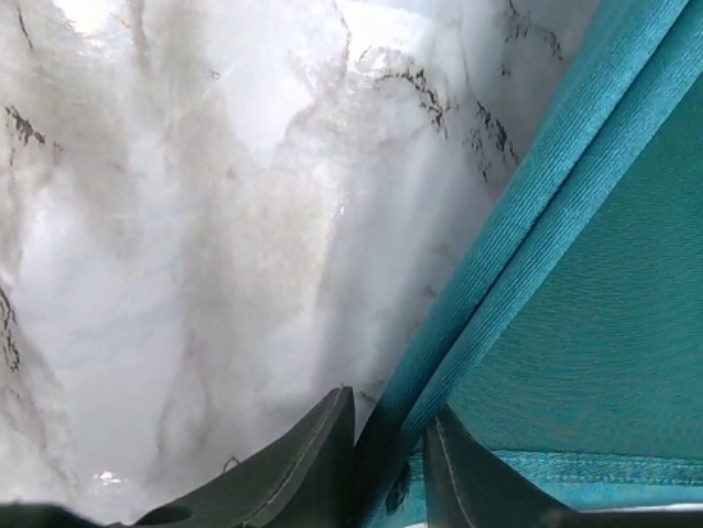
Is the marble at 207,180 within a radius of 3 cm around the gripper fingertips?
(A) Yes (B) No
B

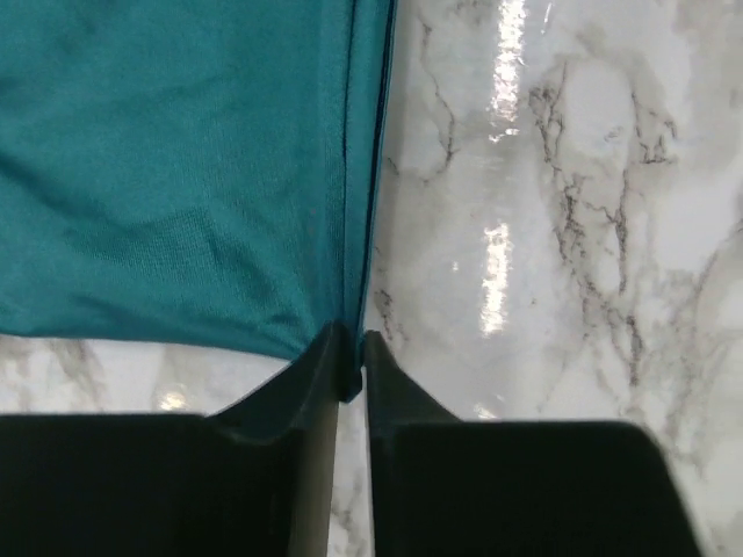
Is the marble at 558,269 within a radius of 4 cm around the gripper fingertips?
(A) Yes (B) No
B

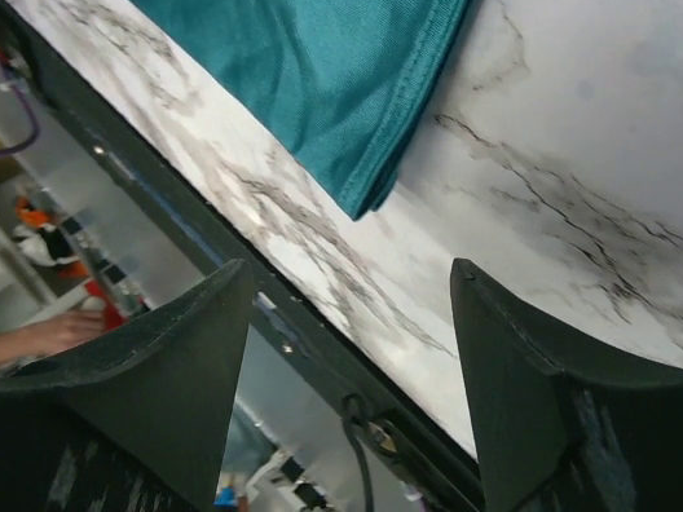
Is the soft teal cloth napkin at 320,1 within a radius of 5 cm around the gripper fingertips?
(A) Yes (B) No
B

